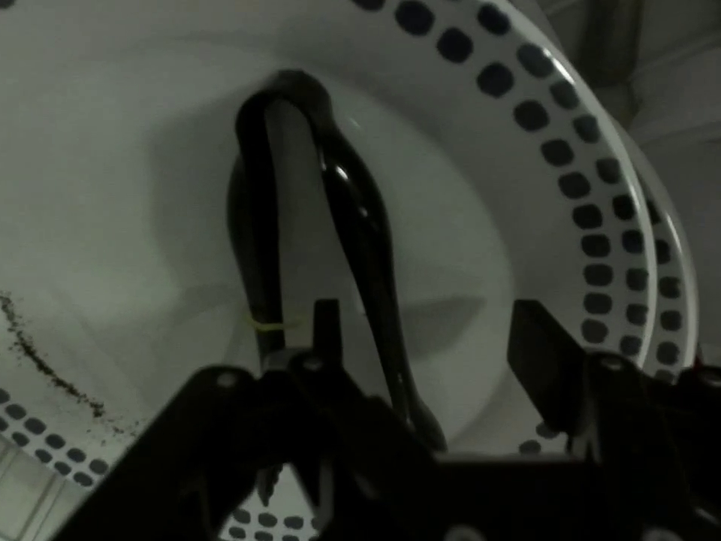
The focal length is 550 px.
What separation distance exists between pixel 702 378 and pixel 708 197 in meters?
0.126

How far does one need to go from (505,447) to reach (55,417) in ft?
0.610

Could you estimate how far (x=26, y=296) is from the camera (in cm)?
19.5

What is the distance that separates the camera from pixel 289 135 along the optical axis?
15.4 cm

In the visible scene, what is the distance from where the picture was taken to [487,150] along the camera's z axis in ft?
0.480

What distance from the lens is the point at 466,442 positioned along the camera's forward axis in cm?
22.7

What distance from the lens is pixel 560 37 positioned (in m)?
0.206

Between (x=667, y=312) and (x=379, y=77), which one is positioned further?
(x=667, y=312)

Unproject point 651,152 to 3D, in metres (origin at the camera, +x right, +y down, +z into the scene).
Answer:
(0.087, -0.035, 0.171)

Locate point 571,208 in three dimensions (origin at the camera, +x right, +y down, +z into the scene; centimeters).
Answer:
(5.6, -1.7, 15.3)

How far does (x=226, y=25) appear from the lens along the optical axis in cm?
13.3

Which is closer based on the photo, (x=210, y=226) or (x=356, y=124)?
(x=356, y=124)

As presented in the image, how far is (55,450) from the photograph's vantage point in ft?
0.764

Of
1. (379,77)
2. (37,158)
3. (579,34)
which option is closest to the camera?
(379,77)

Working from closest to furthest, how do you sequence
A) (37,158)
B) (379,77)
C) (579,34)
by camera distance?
(379,77), (37,158), (579,34)

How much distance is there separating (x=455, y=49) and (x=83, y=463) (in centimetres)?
22.8

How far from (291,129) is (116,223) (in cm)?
7.2

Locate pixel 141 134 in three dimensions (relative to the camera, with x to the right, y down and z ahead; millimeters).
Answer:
(-65, -40, 159)

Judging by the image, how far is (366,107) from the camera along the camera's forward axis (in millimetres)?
146

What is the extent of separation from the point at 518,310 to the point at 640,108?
0.338 feet

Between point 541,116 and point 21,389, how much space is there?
8.50 inches

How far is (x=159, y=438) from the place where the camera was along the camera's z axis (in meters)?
0.096
